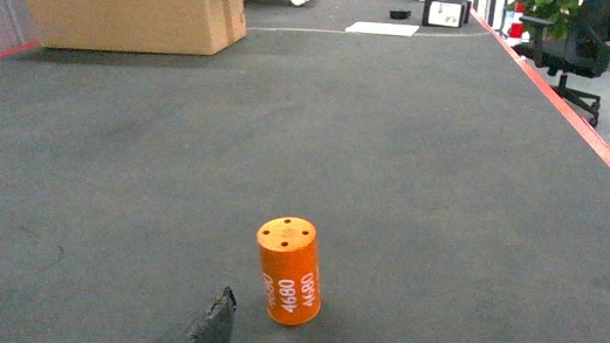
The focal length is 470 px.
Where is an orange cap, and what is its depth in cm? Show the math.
Location: (289, 269)
Endpoints: (284, 218), (297, 325)
Size in the image = √((297 − 284)² + (325 − 218)²) = 108 px
Real size ≈ 9.1 cm
Depth = focal length × real size / size in the image = 470 × 9.1 / 108 = 39.6 cm
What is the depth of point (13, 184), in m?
0.59
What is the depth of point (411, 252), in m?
0.49
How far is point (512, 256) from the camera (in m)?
0.49
